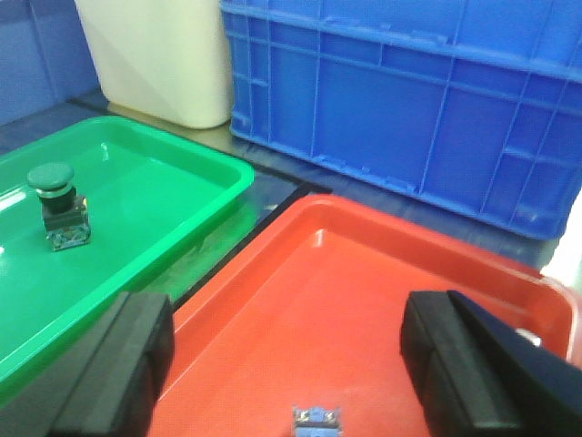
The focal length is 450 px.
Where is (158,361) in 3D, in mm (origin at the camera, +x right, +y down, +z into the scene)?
(-30, 35, 102)

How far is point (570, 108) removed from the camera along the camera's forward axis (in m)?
0.37

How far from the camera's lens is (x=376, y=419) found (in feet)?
0.98

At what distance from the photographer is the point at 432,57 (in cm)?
41.4

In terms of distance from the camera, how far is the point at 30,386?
0.08 m

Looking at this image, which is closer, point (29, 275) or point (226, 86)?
point (29, 275)

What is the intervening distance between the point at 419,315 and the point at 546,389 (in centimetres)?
3.5

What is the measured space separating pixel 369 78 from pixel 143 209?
272 millimetres

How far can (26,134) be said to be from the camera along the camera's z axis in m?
0.60

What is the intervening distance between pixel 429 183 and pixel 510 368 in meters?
0.41

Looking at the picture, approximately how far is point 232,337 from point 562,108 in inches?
12.94

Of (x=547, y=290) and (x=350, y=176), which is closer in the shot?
(x=547, y=290)

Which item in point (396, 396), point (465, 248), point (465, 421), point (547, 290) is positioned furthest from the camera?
point (465, 248)

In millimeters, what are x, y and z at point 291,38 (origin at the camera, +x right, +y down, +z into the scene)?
(1, -178, 483)

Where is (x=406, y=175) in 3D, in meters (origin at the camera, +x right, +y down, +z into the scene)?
(0.127, -0.033, 0.494)

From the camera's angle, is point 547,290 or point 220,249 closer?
point 547,290

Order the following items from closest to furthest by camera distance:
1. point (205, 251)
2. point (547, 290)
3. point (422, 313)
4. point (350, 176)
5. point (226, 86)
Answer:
point (422, 313), point (547, 290), point (205, 251), point (350, 176), point (226, 86)

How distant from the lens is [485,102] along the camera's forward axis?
409 millimetres

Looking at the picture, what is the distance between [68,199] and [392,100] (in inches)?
12.69

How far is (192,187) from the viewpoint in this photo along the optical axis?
1.662 feet

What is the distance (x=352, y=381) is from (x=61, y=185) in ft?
0.94

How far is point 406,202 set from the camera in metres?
0.49

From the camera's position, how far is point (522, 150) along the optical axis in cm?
41.3
